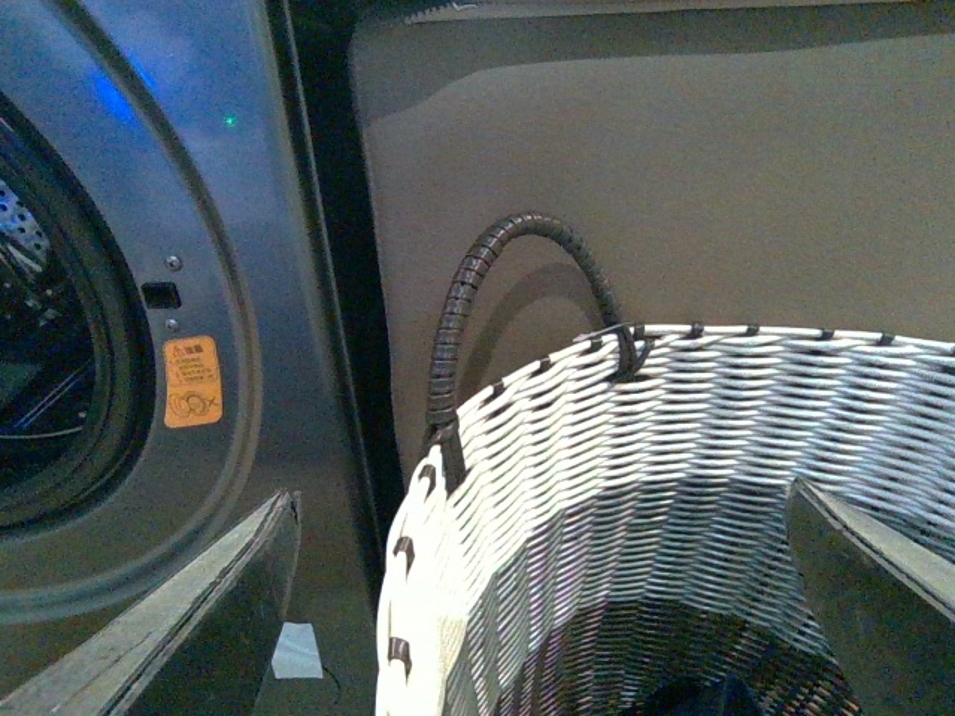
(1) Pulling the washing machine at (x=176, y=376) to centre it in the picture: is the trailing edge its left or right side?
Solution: left
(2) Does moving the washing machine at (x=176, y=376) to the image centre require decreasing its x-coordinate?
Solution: no
